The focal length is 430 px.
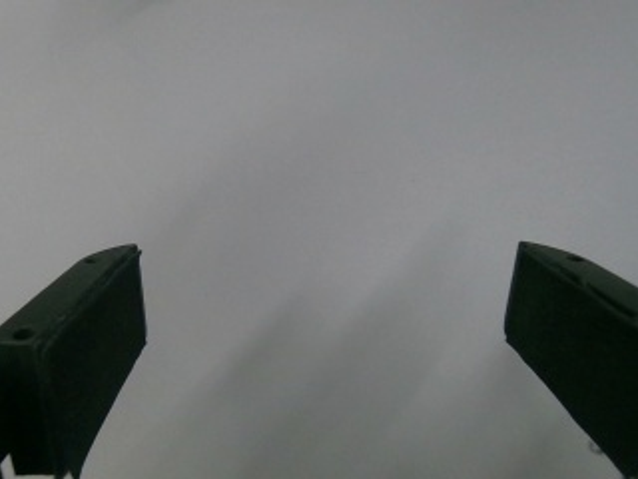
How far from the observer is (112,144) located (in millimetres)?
180

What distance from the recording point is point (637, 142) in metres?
0.15

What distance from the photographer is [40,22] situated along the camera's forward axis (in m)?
0.23

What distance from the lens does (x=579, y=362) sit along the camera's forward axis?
8.2cm

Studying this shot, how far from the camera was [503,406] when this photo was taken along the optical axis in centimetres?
12.0

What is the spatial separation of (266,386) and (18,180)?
0.14 metres

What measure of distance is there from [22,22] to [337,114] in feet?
0.66

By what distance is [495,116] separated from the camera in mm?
161

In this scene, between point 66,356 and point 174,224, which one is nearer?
point 66,356

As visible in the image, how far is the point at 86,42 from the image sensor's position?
0.702 ft

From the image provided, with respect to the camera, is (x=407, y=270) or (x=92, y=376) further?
(x=407, y=270)

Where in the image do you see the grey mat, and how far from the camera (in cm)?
(306, 150), 16.5 cm

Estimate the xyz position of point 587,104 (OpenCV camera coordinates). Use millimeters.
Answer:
(92, -47, 158)

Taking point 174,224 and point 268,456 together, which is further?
point 174,224

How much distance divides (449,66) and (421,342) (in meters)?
0.11

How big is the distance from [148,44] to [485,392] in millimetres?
207

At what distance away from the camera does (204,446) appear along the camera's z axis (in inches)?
4.88

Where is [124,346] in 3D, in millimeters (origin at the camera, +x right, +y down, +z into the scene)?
(-39, 22, 84)
